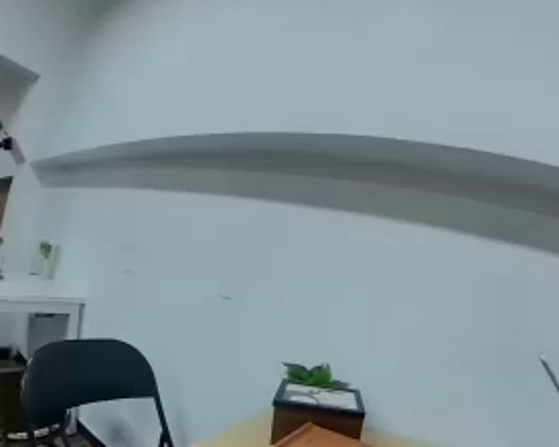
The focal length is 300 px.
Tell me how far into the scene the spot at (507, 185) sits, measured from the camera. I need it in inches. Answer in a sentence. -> From the viewpoint of this photo, the spot at (507, 185) is 26.8 inches away.
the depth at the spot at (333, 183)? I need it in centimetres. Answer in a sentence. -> The distance from the camera to the spot at (333, 183) is 99.4 centimetres.
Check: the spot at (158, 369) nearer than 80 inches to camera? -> Yep
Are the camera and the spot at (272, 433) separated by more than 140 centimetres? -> Nope
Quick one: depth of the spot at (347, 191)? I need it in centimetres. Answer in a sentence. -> The camera is separated from the spot at (347, 191) by 95.8 centimetres.
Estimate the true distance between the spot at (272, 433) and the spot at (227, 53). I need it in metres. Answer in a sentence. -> Measured in 3D, the distance from the spot at (272, 433) to the spot at (227, 53) is 1.296 metres.
